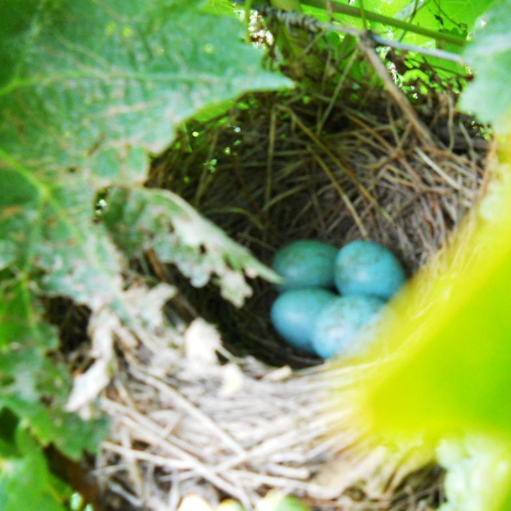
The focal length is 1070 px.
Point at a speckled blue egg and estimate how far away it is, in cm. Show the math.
Pixel: (344, 324)
Endpoints: (314, 350), (377, 298)
Size in the image = sqrt((377 - 314)^2 + (350 - 298)^2) = 82 px
Actual size: about 2.6 cm
Distance = focal length * actual size / size in the image = 1070 * 2.6 / 82 = 33.9 cm
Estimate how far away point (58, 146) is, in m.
0.257
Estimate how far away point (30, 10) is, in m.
0.261
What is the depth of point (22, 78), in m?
0.259
